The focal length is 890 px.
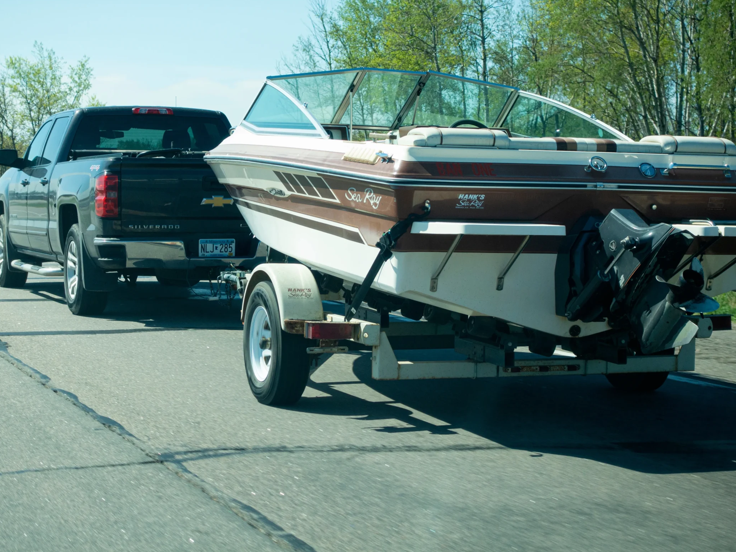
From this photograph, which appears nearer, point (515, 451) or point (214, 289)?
point (515, 451)

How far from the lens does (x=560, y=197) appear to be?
16.4 feet

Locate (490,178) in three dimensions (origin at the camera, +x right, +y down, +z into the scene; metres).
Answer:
(0.66, -0.53, 4.83)

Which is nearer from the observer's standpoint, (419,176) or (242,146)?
(419,176)

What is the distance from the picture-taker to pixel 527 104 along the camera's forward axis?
22.9 ft

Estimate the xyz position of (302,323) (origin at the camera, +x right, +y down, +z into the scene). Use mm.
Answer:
(-413, 297, 5614)

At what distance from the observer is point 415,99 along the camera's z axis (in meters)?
6.99

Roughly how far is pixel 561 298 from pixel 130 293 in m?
7.96

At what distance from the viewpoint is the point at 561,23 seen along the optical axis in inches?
1351

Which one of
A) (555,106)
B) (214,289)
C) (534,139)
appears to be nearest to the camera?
(534,139)

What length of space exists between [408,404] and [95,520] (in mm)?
2826

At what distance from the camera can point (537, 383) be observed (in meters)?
7.10

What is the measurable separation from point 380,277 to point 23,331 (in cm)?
494

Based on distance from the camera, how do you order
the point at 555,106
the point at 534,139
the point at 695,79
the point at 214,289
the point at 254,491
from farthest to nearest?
the point at 695,79 → the point at 214,289 → the point at 555,106 → the point at 534,139 → the point at 254,491

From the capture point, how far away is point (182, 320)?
9.60m

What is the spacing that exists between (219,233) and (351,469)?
506 cm

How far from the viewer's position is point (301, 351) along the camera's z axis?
5.79m

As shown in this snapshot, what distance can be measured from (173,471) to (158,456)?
30 centimetres

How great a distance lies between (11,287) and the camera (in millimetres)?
12118

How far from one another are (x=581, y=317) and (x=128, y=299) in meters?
7.39

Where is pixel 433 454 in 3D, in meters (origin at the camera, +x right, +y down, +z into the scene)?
(0.36, 0.98, 4.95)

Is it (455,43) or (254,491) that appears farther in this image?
(455,43)

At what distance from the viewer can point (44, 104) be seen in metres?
44.9
